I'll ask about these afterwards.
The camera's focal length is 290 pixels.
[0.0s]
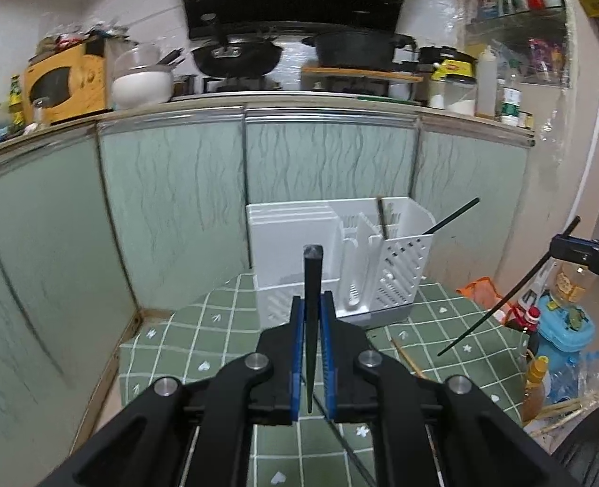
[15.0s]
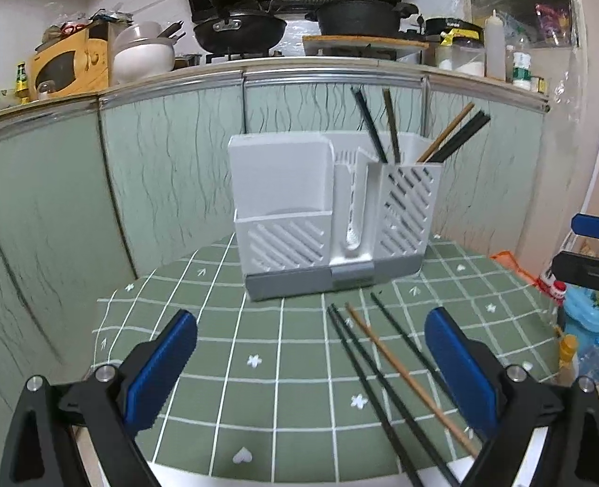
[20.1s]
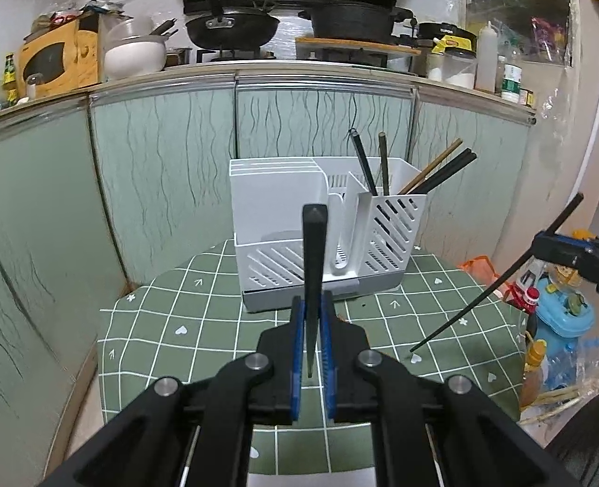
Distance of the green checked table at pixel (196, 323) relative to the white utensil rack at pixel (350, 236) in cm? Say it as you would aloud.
twenty-three centimetres
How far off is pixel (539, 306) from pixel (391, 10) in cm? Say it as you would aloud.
one hundred four centimetres
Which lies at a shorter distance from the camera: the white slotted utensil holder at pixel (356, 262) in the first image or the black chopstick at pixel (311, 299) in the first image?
the black chopstick
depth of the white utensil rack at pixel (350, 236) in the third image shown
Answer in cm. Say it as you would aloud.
thirty-five centimetres
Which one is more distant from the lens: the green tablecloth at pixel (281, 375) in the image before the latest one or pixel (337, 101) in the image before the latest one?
pixel (337, 101) in the image before the latest one
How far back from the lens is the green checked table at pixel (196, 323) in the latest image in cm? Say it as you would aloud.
thirty-five centimetres
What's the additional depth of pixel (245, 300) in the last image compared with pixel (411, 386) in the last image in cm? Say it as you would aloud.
thirty centimetres
